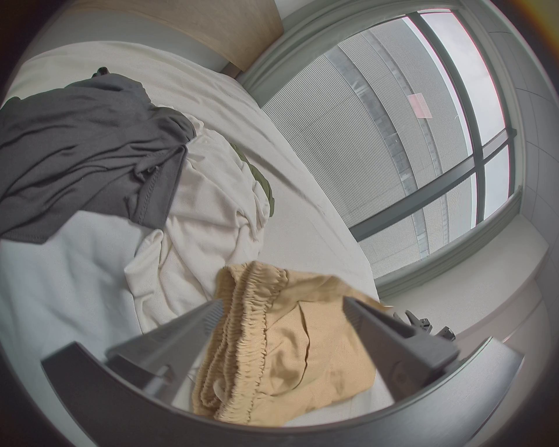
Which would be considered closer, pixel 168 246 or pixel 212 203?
pixel 168 246

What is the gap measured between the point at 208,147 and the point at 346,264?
64.7 cm

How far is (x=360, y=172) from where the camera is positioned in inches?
42.59

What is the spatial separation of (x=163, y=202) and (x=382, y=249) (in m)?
1.81

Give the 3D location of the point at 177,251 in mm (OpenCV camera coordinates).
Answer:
(-83, 23, 108)

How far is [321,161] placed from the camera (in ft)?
3.45

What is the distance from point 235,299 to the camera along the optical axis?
0.11 m

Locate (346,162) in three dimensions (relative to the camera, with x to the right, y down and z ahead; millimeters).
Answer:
(519, -465, 1048)

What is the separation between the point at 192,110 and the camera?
24.5 centimetres

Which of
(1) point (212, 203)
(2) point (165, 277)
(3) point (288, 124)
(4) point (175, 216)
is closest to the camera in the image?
(2) point (165, 277)

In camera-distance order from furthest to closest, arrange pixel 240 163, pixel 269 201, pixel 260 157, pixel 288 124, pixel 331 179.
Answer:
pixel 331 179
pixel 288 124
pixel 260 157
pixel 269 201
pixel 240 163

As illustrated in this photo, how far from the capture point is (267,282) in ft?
0.38

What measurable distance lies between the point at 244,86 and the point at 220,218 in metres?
1.08

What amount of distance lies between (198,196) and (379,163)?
1.31 metres

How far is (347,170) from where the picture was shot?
1085 mm

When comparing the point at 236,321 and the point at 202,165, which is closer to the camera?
the point at 236,321

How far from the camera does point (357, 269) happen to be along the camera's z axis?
29.65 inches

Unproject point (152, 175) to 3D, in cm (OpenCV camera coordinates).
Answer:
(-11.2, -4.3, 10.6)

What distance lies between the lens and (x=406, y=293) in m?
1.40

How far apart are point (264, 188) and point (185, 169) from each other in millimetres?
157

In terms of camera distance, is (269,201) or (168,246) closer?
(168,246)

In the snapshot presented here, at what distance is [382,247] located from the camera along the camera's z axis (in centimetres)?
141.1

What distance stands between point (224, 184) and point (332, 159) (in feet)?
3.56
